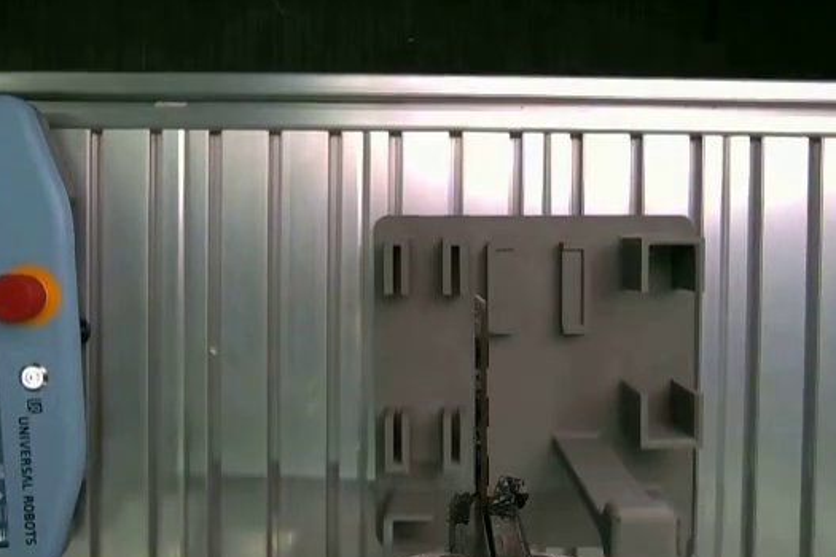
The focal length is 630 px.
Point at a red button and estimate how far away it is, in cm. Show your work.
Pixel: (15, 296)
Edge pixels: (16, 274), (16, 322)
Apparent size = 322 - 274 = 48 px
Actual size: about 2.8 cm
Distance from the camera = focal length * actual size / apparent size = 630 * 2.8 / 48 = 36.8 cm
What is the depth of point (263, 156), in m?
0.413
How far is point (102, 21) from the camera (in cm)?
120.1
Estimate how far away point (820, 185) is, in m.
0.416
